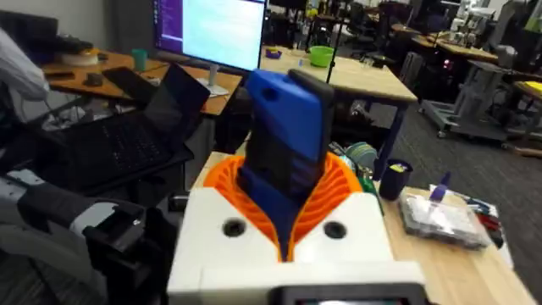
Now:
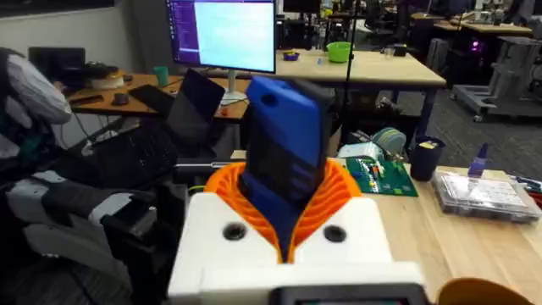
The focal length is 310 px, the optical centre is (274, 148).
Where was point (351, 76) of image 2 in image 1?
[330, 83]
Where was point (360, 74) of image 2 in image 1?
[338, 81]
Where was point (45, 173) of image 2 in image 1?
[21, 172]
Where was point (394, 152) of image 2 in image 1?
[365, 166]
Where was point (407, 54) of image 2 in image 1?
[385, 67]
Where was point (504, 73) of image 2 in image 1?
[469, 94]
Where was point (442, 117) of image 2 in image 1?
[409, 129]
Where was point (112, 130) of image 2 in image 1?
[78, 106]
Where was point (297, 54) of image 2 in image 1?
[280, 53]
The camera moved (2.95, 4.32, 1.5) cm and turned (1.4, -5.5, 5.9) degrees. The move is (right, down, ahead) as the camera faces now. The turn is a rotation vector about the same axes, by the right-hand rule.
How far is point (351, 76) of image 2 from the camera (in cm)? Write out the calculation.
Match in image 1: (330, 83)
Lens distortion: small
Corrected for the turn = (330, 83) rotated by (-1.4, 5.5, -5.9) degrees = (354, 83)
Shift in y = 83 - 76 = 7 px, too small to triangulate
Depth: about 255.7 cm
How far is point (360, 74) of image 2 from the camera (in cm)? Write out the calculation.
Match in image 1: (338, 81)
Lens distortion: small
Corrected for the turn = (338, 81) rotated by (-1.4, 5.5, -5.9) degrees = (362, 80)
Shift in y = 80 - 74 = 6 px, too small to triangulate
Depth: about 259.8 cm
